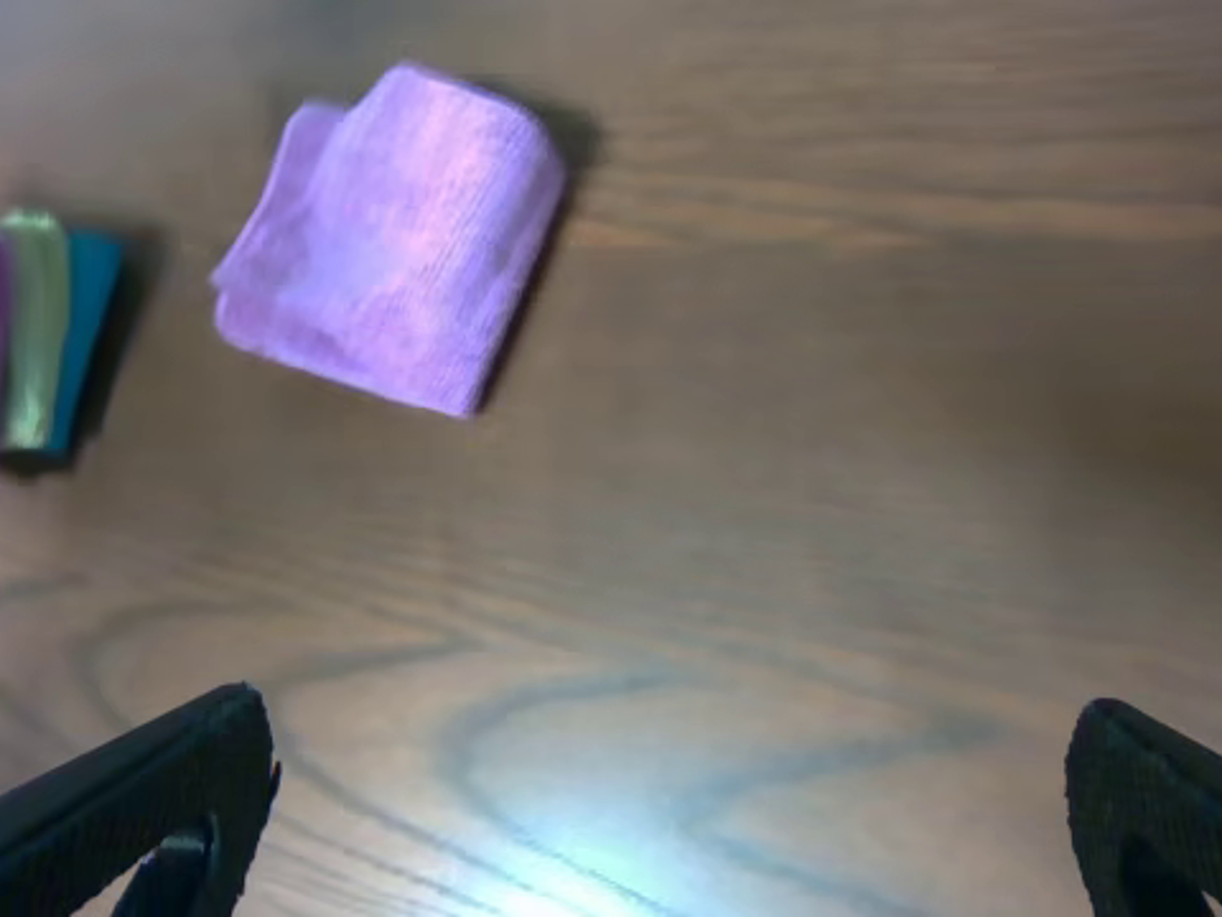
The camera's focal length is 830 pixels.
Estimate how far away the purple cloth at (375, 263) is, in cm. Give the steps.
Physical span: about 14.5 cm
Endpoints: (330, 378), (449, 80)
Span in pixels = sqrt((449 - 330)^2 + (378 - 80)^2) = 321 px
Depth = focal length * physical span / span in pixels = 830 * 14.5 / 321 = 37.5 cm
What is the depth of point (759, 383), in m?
0.334
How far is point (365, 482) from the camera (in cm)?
37.4
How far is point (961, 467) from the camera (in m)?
0.301
